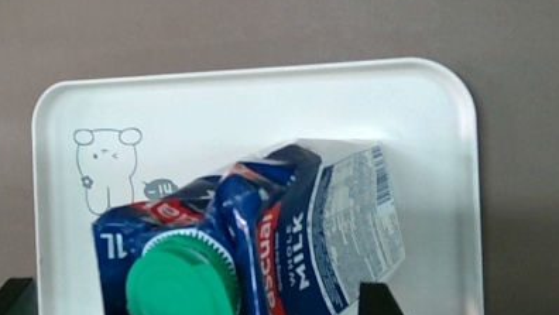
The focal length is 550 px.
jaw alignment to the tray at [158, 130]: 1.7 inches left / 0.5 inches up
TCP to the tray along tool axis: 8.5 inches
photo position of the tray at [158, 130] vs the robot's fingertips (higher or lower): higher
